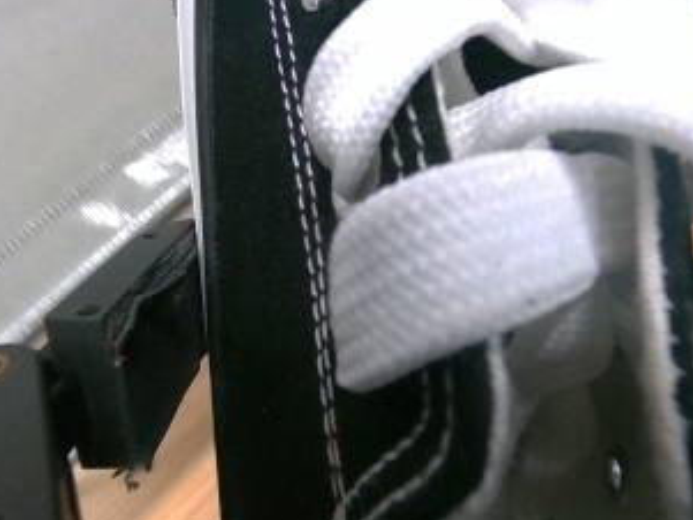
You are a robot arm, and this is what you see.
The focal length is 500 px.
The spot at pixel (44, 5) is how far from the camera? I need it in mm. ~381 mm
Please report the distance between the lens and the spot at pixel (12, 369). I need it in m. ~0.070 m
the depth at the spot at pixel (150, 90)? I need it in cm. ~37.5 cm
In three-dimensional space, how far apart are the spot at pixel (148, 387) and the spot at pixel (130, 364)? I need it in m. ~0.006 m
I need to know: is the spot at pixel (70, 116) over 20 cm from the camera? Yes
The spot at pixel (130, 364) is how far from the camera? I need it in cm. ~7.5 cm
